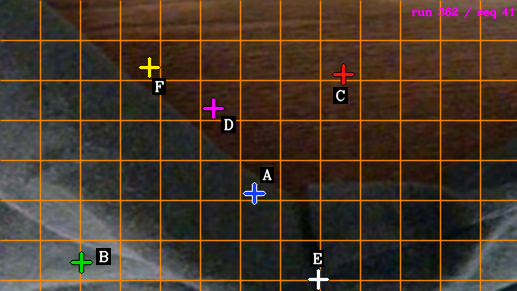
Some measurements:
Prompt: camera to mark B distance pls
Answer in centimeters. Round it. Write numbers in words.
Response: Sixteen centimetres

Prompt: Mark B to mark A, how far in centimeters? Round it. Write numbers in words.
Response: Six centimetres

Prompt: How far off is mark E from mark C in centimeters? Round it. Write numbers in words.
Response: Six centimetres

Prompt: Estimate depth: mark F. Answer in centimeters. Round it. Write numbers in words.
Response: Fourteen centimetres

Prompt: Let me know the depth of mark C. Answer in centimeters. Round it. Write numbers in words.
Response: Thirteen centimetres

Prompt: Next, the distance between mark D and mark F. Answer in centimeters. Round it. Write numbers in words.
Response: Two centimetres

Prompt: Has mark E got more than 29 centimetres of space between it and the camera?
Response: No

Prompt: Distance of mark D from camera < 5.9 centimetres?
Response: No

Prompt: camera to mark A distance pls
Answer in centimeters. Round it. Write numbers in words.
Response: Fourteen centimetres

